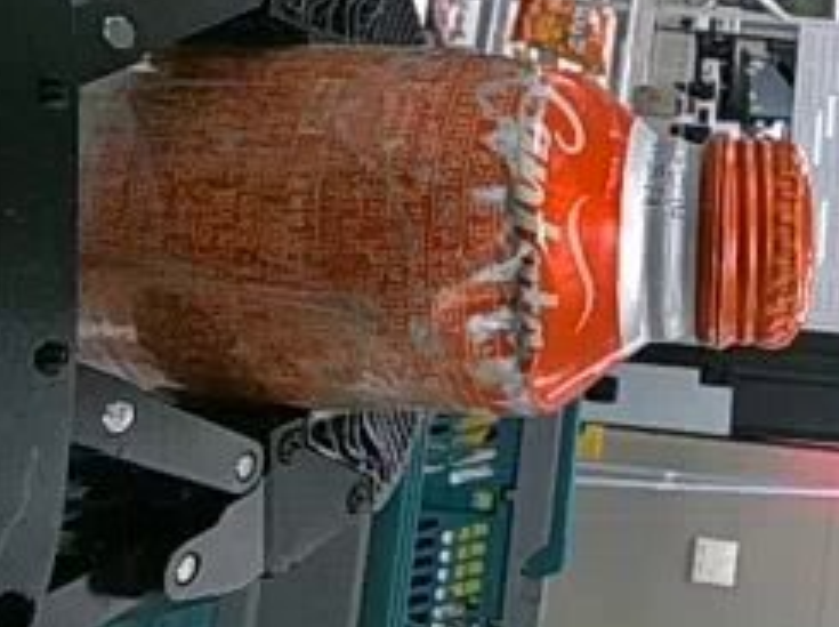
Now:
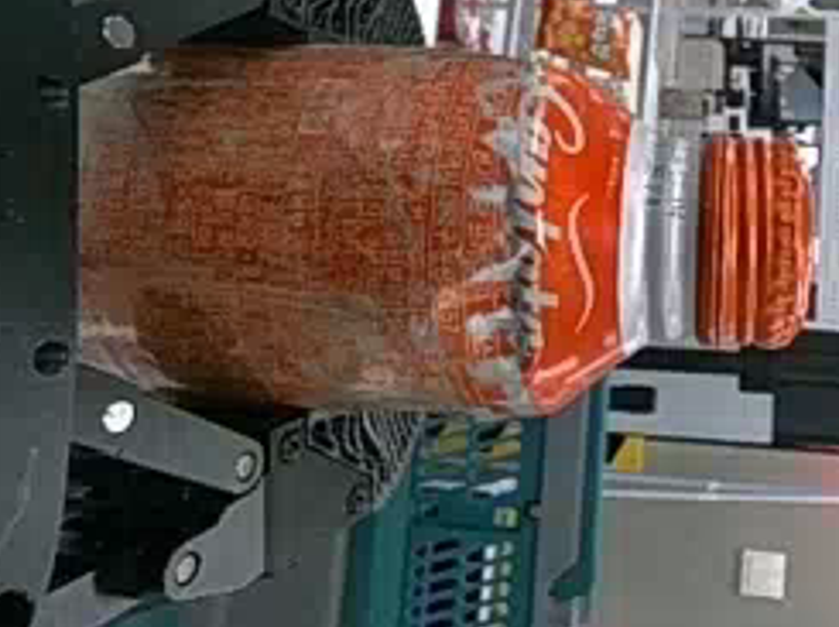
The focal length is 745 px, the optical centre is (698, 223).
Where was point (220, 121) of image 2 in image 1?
moved
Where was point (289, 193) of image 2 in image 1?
moved
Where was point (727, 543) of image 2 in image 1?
[682, 530]
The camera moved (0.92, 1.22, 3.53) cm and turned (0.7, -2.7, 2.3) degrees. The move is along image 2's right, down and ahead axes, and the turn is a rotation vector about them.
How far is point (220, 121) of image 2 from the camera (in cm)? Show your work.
Same point in image 1: it moved, so can't triangulate
Depth ~ 12.5 cm
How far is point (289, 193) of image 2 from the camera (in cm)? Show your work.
Same point in image 1: it moved, so can't triangulate
Depth ~ 12.1 cm
